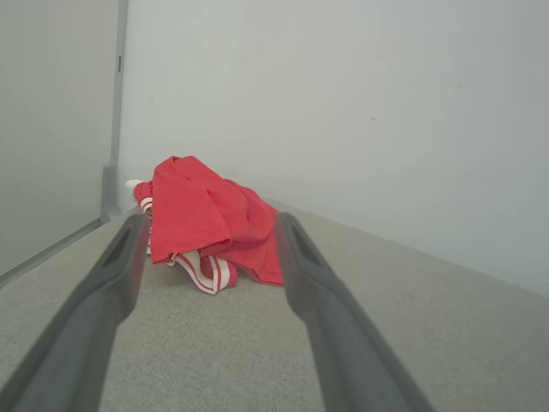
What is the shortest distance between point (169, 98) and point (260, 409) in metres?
0.703

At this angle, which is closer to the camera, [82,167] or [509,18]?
[509,18]

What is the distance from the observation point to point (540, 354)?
35.4cm

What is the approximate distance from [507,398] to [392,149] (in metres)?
0.462

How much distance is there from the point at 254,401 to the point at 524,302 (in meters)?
0.387

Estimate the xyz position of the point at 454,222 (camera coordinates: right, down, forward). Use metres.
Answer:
(0.348, 0.031, 0.678)

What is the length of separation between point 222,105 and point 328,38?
25.7 cm

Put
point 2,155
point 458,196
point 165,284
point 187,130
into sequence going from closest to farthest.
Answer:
point 165,284 < point 2,155 < point 458,196 < point 187,130

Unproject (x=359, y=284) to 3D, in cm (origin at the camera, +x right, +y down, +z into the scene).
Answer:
(9.6, 9.0, 38.7)

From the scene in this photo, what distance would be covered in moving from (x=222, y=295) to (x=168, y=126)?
1.921 ft

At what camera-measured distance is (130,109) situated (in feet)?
2.580

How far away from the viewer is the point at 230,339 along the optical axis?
10.77 inches

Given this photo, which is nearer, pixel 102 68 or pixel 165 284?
pixel 165 284

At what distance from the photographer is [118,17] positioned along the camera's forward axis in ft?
2.187

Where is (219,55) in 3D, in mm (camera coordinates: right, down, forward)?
(-120, -331, 682)

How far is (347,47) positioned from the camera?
0.620 m

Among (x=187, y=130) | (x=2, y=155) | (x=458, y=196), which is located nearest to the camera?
(x=2, y=155)

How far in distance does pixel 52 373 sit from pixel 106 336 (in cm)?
1.6

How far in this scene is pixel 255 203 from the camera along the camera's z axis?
43.4cm

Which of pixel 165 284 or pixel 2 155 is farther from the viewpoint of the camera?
pixel 2 155

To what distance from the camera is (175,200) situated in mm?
322

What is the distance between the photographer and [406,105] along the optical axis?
2.064ft

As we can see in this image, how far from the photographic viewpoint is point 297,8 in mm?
616
